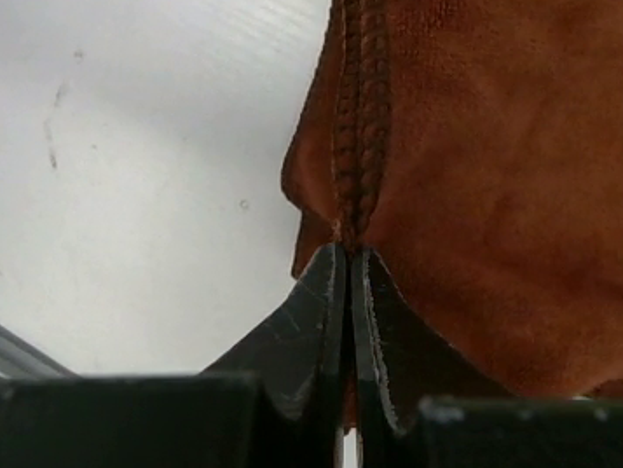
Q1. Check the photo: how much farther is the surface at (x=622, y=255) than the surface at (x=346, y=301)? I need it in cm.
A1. About 9.6 cm

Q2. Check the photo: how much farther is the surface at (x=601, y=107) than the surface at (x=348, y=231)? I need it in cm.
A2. About 4.5 cm

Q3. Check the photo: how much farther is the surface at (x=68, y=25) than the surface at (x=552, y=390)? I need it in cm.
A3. About 6.5 cm

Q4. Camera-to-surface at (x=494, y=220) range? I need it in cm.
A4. About 20.9 cm

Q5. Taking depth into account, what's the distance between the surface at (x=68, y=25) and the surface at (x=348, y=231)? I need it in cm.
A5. About 18.9 cm

